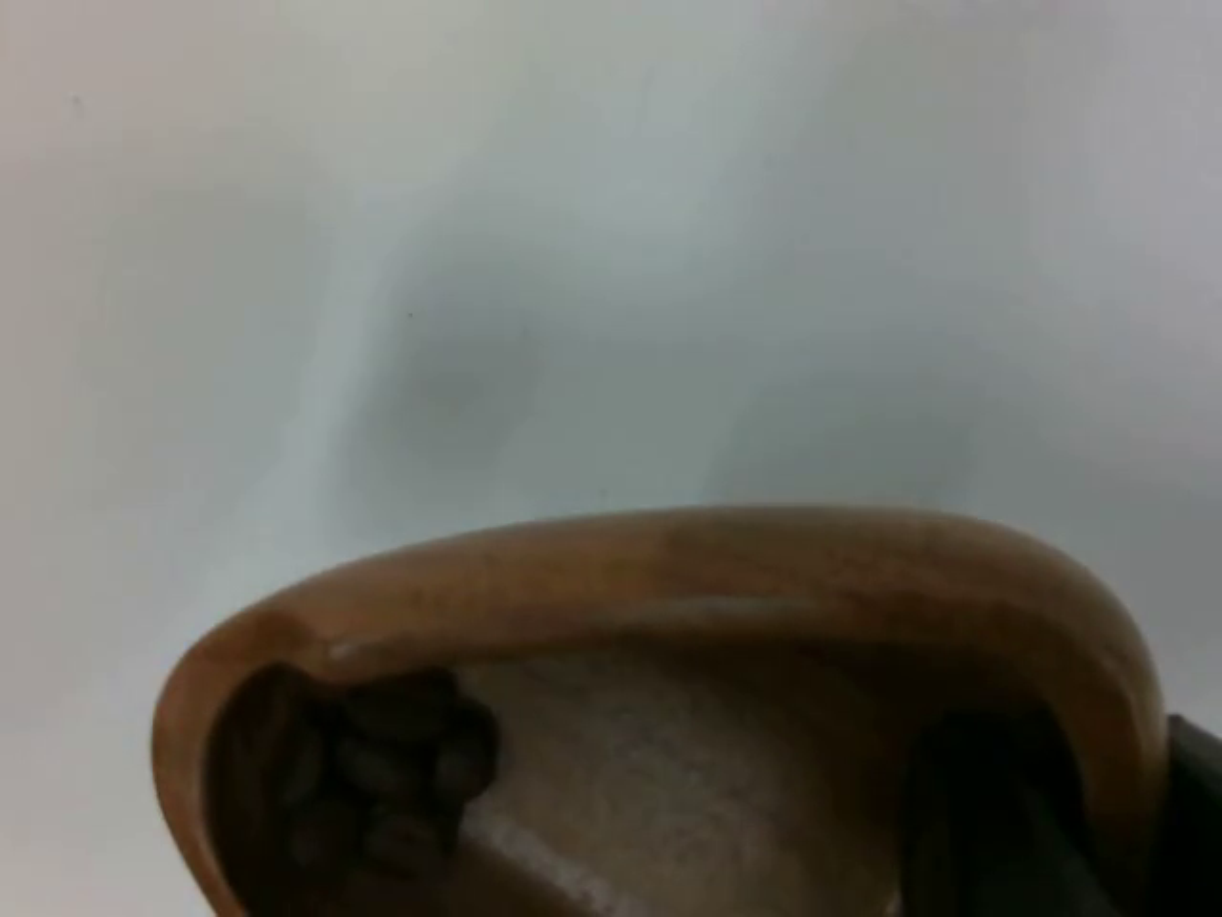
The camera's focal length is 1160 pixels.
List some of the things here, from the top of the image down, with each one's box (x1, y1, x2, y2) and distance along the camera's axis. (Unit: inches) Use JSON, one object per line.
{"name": "dark coffee bean", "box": [344, 671, 458, 745], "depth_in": 5.4}
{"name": "dark coffee bean", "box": [432, 701, 498, 804], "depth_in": 5.5}
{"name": "dark coffee bean", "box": [273, 722, 325, 808], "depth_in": 5.3}
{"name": "dark coffee bean", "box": [336, 737, 428, 802], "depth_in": 5.4}
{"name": "dark coffee bean", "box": [286, 799, 361, 869], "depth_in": 5.3}
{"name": "dark coffee bean", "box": [363, 810, 445, 879], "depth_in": 5.5}

